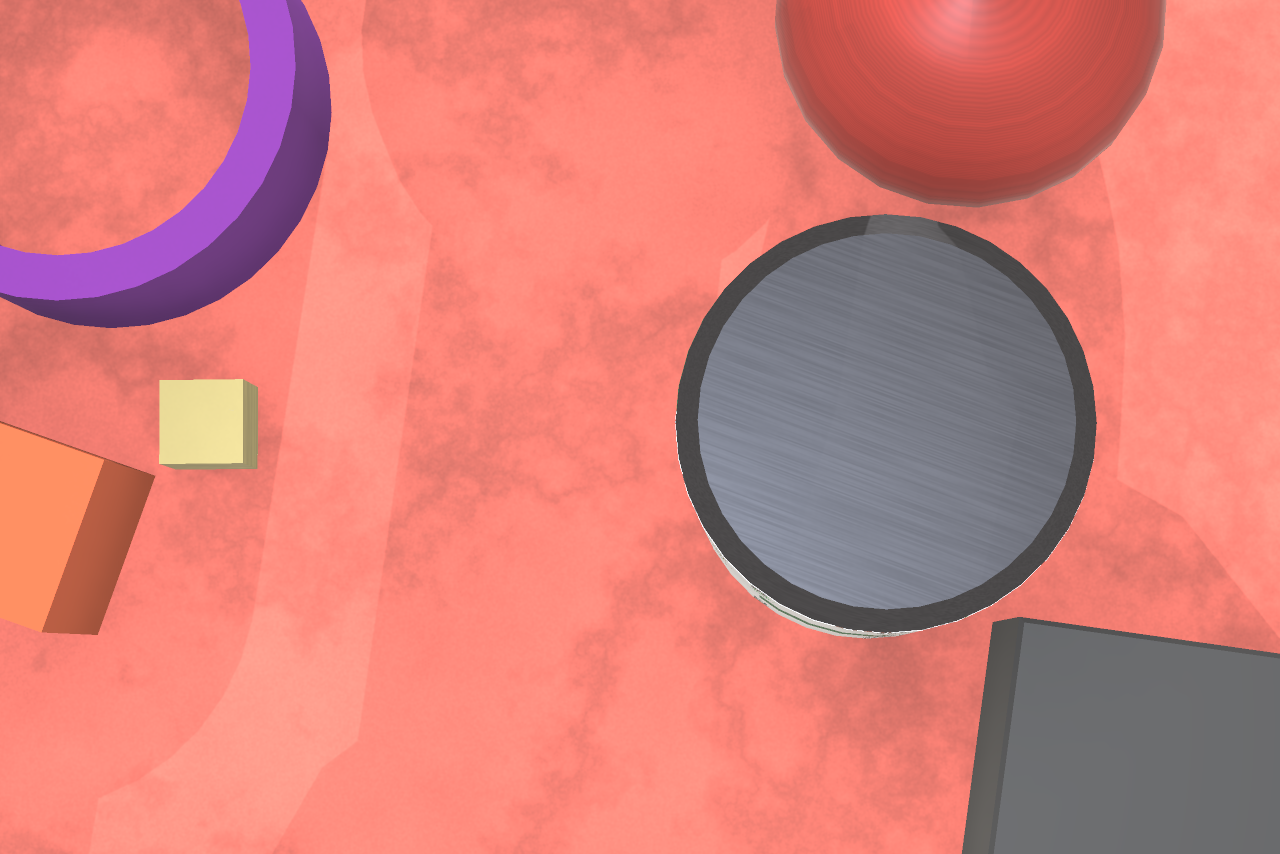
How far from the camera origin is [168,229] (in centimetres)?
57.9

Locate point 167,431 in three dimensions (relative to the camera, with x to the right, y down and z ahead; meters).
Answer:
(-0.099, 0.001, 0.607)

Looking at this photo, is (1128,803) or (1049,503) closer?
(1049,503)

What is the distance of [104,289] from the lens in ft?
1.900

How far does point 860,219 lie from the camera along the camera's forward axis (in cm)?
51.4

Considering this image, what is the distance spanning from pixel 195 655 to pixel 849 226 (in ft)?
0.623

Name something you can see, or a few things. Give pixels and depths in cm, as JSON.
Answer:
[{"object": "can", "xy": [885, 425], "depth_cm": 50.8}]

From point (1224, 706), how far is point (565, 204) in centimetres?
18.0

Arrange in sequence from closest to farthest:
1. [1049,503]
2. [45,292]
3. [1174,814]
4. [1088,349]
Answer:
[1049,503] < [1174,814] < [45,292] < [1088,349]

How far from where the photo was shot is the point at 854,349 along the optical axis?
50.9 cm

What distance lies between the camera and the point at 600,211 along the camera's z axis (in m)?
0.624

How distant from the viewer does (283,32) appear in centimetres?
58.2

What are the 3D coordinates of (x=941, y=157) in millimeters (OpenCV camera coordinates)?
(59, -52, 566)

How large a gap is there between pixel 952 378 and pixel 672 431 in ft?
0.400

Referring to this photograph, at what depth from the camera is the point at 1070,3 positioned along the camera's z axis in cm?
55.4

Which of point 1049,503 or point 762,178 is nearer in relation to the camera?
point 1049,503

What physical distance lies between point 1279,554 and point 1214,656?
2.99 inches

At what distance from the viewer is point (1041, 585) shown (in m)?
0.614
